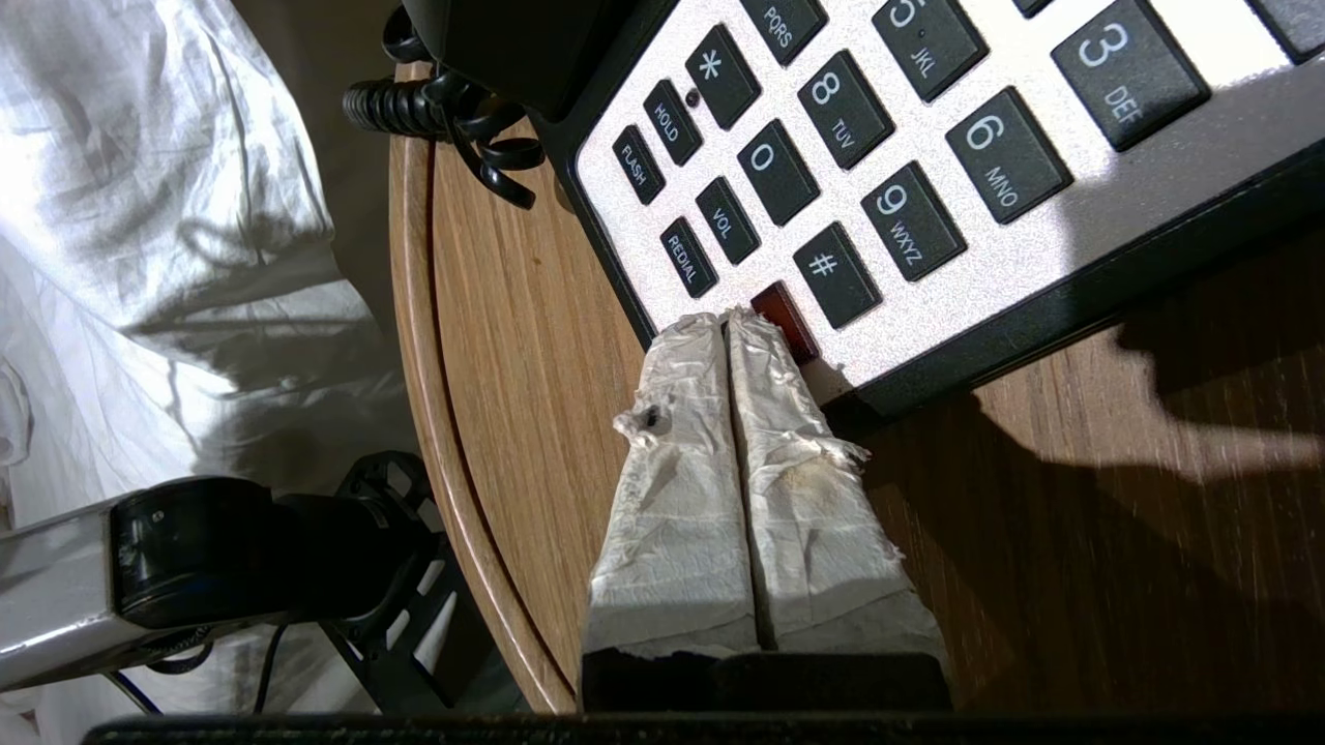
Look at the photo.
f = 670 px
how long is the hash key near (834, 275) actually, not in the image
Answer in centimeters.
1.5 centimeters
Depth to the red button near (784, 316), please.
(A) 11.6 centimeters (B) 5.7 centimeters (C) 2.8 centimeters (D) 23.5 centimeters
A
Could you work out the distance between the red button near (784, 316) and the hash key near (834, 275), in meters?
0.013 meters
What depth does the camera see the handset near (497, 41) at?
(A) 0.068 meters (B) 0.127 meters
B
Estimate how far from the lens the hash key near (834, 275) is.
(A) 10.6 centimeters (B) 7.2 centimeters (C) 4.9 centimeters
A
